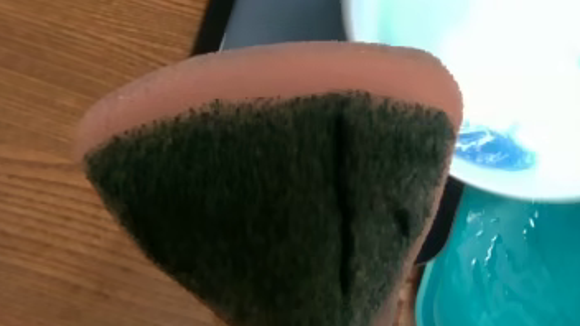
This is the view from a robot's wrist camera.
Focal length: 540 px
> The point at [134, 267] — depth?
14.4 inches
> Tell me the distance from the viewpoint to the point at [63, 290].
14.5 inches
> Okay, how far behind the point at [368, 28] does the point at [76, 40] sit?
6.3 inches
> Identify the one closer to the camera: the point at [514, 168] or the point at [483, 270].
the point at [514, 168]
> What's the distance from my viewpoint to the point at [137, 2]?
15.2 inches
